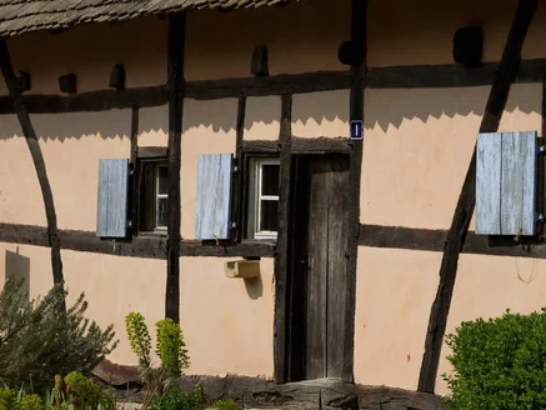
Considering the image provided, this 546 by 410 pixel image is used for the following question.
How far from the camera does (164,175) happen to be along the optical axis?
1463 cm

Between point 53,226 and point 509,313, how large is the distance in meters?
6.74

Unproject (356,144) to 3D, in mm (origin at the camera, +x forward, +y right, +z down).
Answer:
(12179, 688, -498)

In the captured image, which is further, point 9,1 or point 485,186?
point 9,1

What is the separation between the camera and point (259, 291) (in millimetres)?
13199

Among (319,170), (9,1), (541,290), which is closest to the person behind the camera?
(541,290)

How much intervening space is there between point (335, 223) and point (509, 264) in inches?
84.2

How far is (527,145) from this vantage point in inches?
421

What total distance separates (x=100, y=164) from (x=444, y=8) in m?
4.75

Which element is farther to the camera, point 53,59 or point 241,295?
point 53,59

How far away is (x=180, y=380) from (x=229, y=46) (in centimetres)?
313

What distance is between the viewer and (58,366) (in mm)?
12450

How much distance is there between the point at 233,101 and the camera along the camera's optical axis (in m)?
13.4

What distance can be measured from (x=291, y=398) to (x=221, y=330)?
4.06 feet

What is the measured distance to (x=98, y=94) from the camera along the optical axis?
15.2m

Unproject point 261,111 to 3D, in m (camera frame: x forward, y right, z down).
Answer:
(13.14, -0.10, -0.82)

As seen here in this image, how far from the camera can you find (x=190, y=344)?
13.9 m

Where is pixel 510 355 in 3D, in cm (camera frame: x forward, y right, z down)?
(904, 145, 92)

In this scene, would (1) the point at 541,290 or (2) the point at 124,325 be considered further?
(2) the point at 124,325

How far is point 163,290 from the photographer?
14.3 meters

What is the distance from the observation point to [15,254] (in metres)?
16.5

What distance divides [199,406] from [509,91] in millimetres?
3407

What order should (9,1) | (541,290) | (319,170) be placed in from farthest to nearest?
(9,1) → (319,170) → (541,290)
